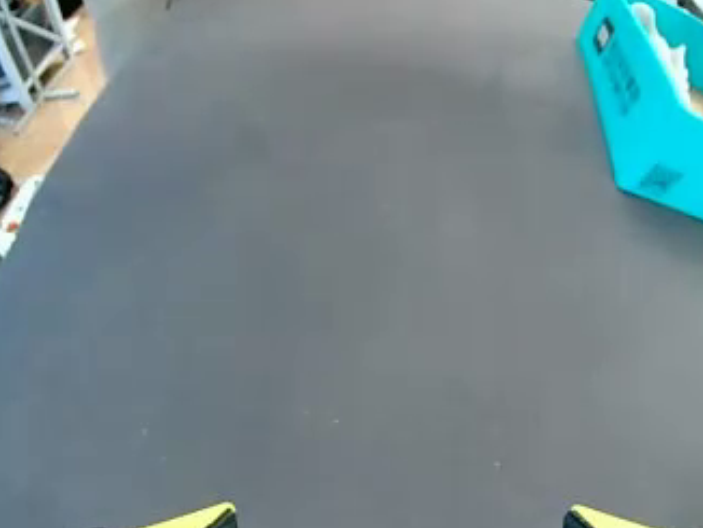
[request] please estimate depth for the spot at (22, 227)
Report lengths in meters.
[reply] Estimated at 0.397 metres.
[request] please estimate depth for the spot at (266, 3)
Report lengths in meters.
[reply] Estimated at 0.616 metres.
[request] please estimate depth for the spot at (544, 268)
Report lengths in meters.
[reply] Estimated at 0.395 metres.
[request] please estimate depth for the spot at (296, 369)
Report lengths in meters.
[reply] Estimated at 0.336 metres.
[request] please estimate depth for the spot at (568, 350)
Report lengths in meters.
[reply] Estimated at 0.355 metres.
